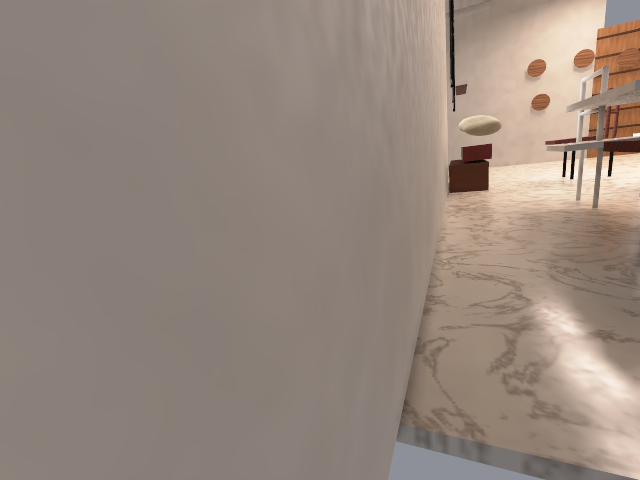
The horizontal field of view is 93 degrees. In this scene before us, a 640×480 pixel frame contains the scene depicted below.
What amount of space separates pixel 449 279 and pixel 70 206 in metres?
1.431

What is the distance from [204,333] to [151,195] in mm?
73

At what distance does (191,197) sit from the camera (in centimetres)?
15.0

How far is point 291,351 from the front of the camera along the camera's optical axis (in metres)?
0.238

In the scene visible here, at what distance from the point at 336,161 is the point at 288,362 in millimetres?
208

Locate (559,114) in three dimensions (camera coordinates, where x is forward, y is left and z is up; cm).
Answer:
(665.9, -522.2, 273.6)

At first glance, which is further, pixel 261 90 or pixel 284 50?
pixel 284 50

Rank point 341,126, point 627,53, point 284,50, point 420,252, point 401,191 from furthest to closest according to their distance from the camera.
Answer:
point 627,53 > point 420,252 > point 401,191 > point 341,126 > point 284,50

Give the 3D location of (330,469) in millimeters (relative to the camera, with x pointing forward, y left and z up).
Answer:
(307, -11, -231)

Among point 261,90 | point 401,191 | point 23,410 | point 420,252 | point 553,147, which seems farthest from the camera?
point 553,147

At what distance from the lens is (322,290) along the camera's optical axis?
0.294 meters

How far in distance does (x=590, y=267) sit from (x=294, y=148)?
1595mm

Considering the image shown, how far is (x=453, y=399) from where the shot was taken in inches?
27.87

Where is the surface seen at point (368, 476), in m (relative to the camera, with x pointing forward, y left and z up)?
(0.433, -0.069, -0.335)

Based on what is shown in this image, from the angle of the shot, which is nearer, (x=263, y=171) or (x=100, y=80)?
(x=100, y=80)

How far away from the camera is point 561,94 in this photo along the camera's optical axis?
21.514ft

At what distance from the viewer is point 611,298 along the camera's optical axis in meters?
1.047

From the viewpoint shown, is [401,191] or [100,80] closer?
[100,80]

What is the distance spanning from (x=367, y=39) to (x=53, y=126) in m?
0.467

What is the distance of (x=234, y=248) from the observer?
0.179 metres

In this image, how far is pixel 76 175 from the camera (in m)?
0.105

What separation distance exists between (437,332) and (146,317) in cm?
99.4

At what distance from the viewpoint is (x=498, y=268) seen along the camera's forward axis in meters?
1.412
